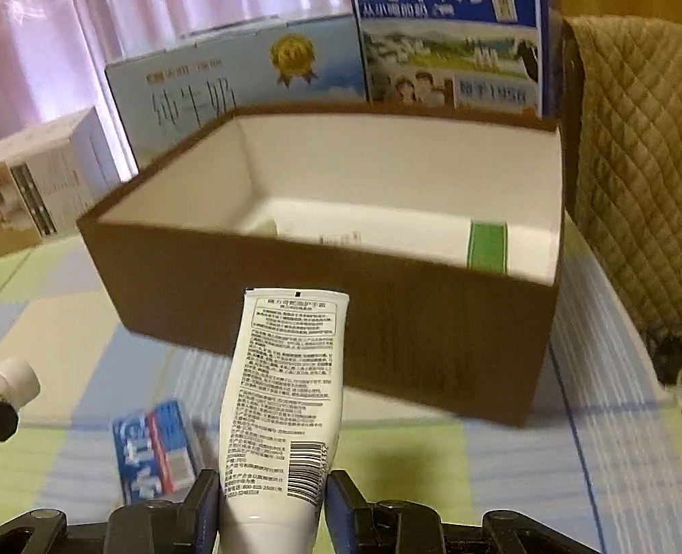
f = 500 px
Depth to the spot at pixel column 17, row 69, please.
Approximately 52.6 in.
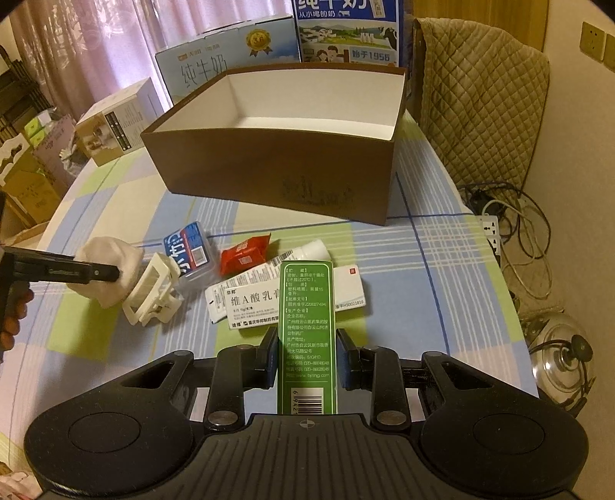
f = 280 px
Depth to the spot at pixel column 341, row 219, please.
Approximately 13.6 in.
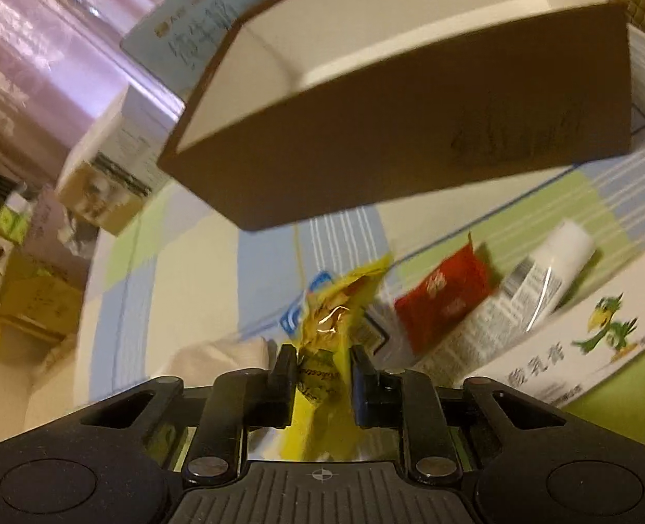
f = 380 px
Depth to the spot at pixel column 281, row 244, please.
Approximately 13.6 in.
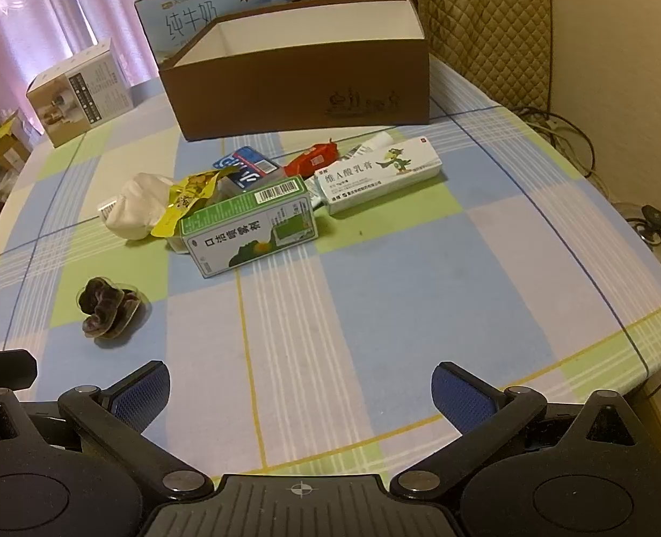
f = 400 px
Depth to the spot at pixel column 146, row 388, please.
Approximately 4.1 in.
